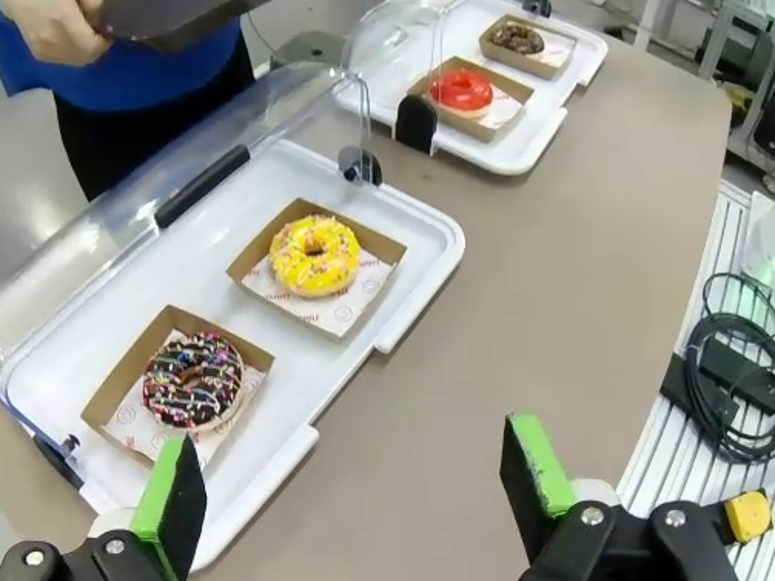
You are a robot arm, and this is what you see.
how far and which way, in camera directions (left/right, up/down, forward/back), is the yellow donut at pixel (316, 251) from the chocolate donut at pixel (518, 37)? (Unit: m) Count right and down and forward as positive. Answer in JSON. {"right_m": -0.328, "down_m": 0.368, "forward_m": -0.256}
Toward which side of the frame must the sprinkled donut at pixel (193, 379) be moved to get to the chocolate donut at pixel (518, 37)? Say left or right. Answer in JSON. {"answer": "right"}
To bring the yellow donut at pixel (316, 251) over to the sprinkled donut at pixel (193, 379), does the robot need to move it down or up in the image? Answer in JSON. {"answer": "down"}
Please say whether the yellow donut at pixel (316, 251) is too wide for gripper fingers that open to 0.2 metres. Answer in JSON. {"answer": false}
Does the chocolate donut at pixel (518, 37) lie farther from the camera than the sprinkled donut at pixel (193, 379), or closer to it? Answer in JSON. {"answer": "farther"}
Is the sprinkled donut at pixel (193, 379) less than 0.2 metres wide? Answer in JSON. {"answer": true}
